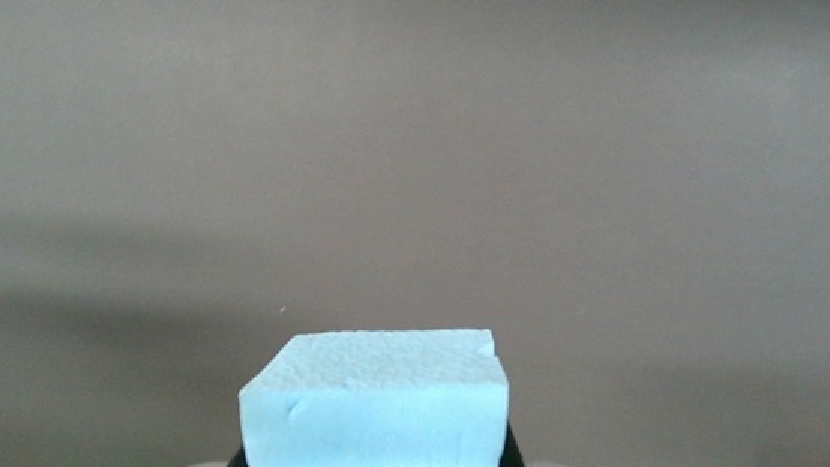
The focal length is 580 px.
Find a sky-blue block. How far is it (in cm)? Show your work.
Location: (372, 430)
Edge pixels: (248, 462), (497, 462)
Size in the image = 497 - 248 = 249 px
Actual size ≈ 5.4 cm
Depth = focal length × actual size / size in the image = 580 × 5.4 / 249 = 12.6 cm
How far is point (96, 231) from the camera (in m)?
0.573
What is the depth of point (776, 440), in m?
0.504
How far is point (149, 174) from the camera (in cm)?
55.8
